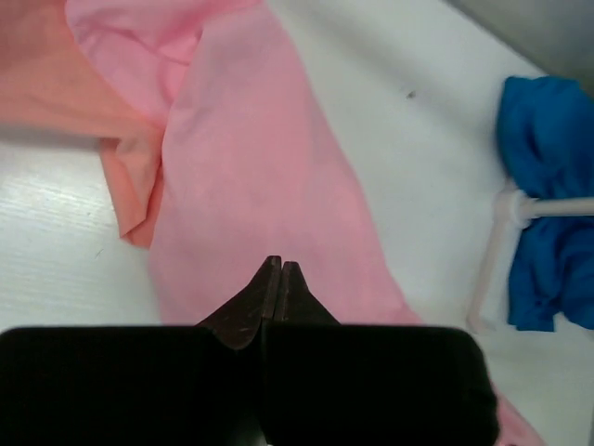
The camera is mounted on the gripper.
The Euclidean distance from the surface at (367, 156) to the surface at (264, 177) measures 0.14 m.
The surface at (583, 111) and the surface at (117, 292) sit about 0.65 m from each other.
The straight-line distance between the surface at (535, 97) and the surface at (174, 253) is 0.52 m.
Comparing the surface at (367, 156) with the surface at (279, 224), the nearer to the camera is the surface at (279, 224).
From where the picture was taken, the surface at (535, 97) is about 0.51 m away.
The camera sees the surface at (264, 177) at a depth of 0.37 m.
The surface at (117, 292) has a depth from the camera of 0.33 m.
